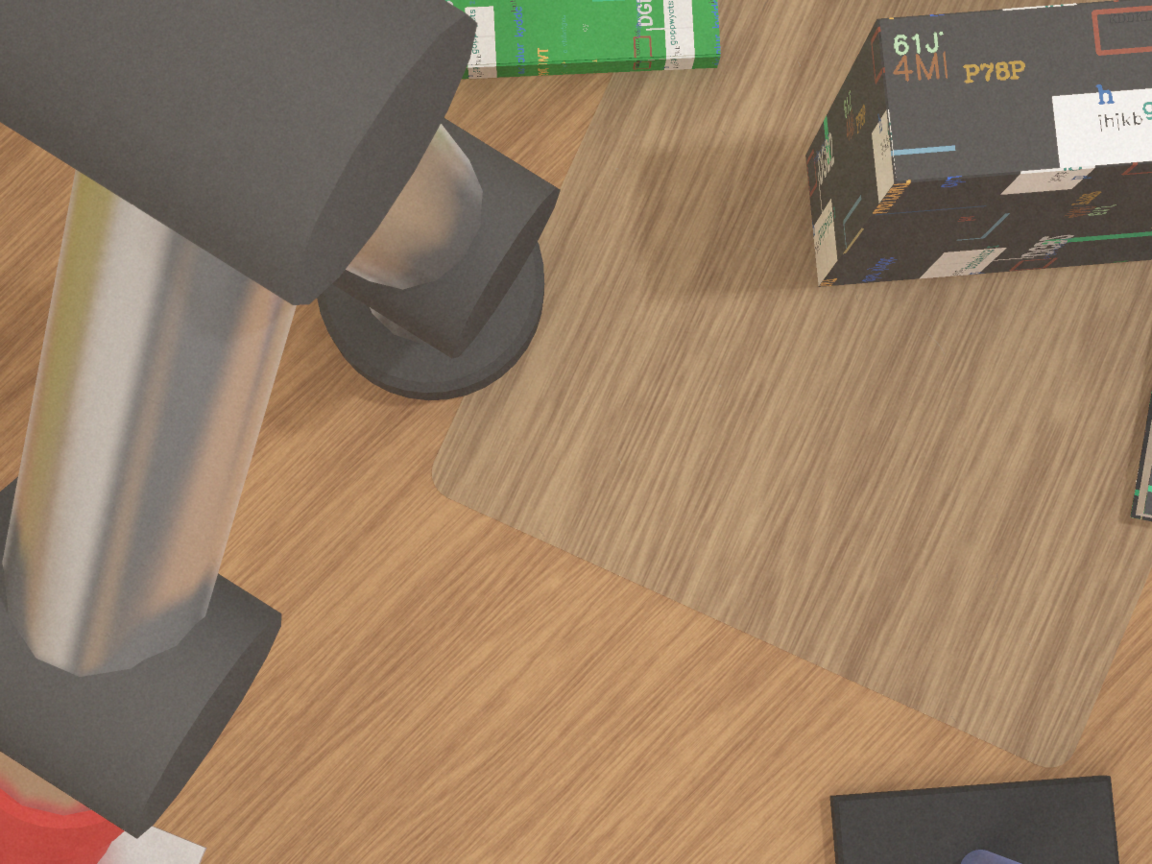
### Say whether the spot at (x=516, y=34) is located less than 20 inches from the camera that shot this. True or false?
false

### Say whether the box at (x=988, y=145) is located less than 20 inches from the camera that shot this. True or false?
false

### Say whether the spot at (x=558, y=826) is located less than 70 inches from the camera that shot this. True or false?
true

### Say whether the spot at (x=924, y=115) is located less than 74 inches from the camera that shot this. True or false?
true

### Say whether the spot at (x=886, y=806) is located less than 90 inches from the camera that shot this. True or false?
true

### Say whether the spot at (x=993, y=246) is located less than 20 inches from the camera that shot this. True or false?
false

